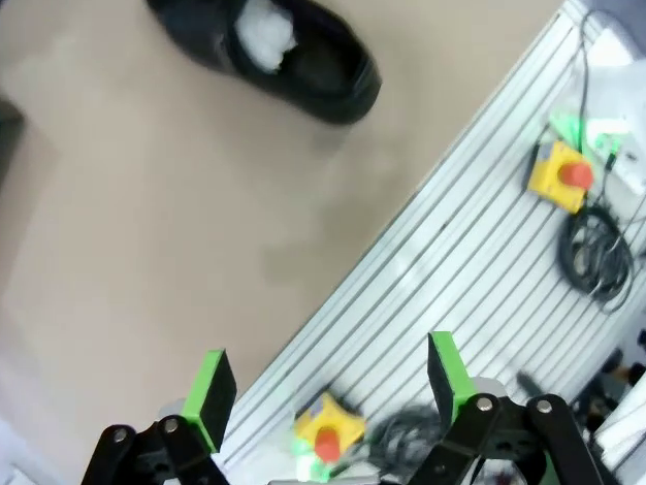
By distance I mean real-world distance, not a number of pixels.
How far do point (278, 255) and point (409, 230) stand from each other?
0.213m

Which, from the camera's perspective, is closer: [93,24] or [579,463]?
[579,463]

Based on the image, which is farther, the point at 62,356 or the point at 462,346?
the point at 462,346

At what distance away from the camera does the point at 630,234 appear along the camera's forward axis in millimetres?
489

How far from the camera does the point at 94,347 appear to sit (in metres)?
0.376

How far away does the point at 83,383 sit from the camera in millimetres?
384

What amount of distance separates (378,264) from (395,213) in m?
0.162

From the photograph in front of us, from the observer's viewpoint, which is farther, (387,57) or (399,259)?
(399,259)

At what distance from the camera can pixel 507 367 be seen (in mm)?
534

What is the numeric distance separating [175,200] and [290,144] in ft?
0.411

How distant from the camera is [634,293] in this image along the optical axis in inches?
20.27

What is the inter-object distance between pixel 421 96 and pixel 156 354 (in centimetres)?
38.9

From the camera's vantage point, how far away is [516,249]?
0.502 m

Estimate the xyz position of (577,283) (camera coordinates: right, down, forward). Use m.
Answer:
(0.385, 0.061, 0.475)

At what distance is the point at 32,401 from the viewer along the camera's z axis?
39.2 cm

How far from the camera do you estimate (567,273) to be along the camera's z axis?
483 mm

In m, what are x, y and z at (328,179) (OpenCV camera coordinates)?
(0.005, -0.060, 0.349)

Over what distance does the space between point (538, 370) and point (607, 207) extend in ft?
0.959

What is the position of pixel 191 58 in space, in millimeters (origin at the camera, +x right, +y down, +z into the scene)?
(-130, -182, 325)

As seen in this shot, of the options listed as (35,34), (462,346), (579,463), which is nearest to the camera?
(579,463)

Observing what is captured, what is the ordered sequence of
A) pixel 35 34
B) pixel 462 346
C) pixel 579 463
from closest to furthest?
pixel 579 463 < pixel 35 34 < pixel 462 346

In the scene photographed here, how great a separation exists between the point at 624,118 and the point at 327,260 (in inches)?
17.40

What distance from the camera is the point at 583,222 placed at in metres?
0.472
